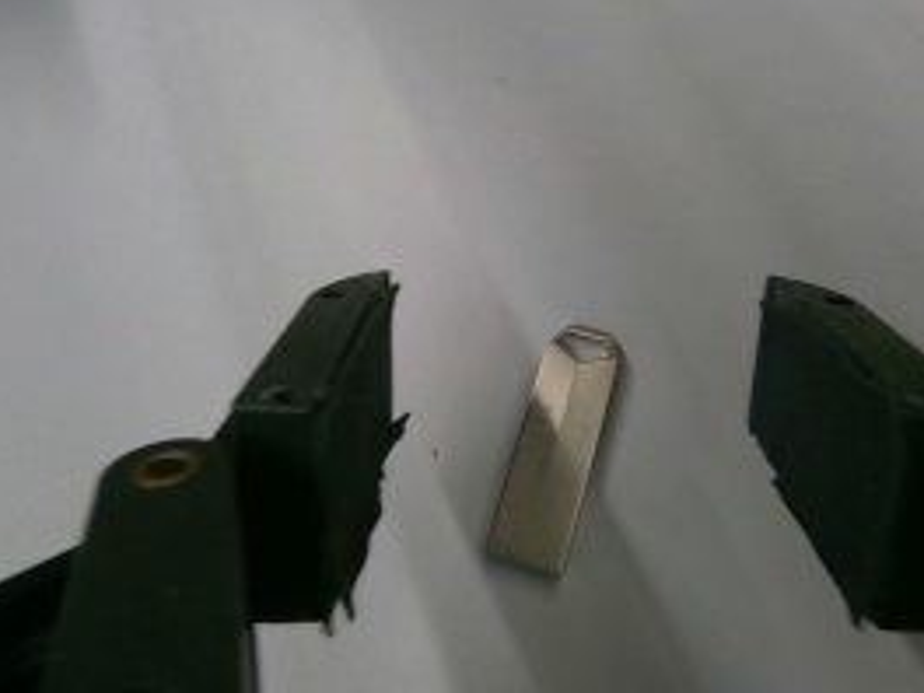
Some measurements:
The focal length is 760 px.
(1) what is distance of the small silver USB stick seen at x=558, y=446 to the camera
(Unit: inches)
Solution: 4.7 inches
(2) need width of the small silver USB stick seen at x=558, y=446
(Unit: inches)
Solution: 0.5 inches
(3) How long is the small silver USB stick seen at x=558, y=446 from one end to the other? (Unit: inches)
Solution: 1.5 inches
